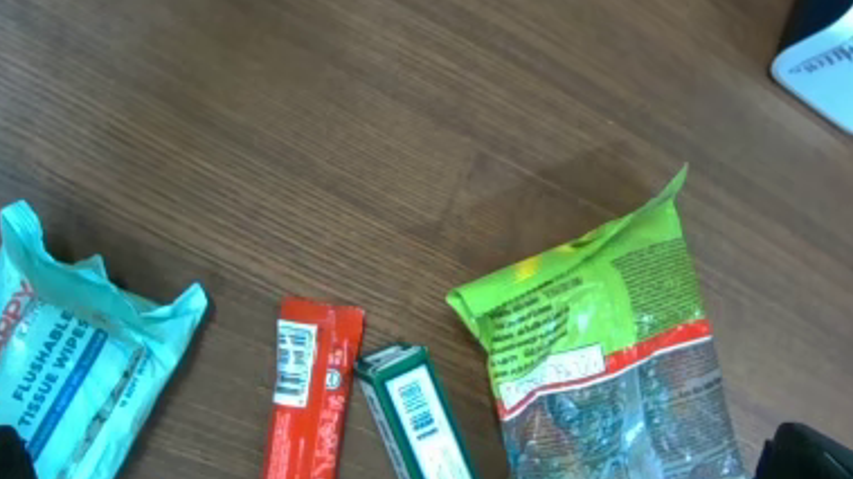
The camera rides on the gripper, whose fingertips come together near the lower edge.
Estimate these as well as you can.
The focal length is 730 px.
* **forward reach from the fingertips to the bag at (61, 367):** 12.2 cm
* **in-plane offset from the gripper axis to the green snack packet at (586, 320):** 7.7 cm to the right; 10.3 cm down
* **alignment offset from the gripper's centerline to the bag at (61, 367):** 11.2 cm to the left; 8.2 cm down
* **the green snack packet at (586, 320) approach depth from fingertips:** 18.2 cm
